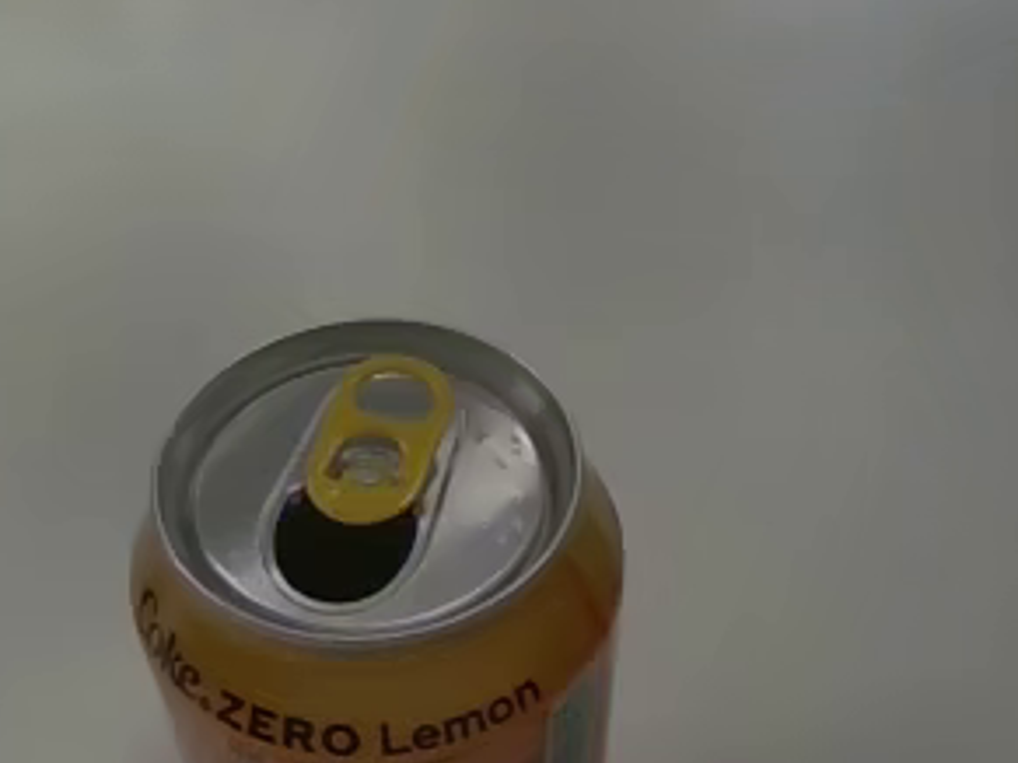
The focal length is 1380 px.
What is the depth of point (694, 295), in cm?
38.1
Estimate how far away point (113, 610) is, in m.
0.318
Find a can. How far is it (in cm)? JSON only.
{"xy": [379, 635], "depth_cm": 16.2}
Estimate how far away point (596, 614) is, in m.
0.173
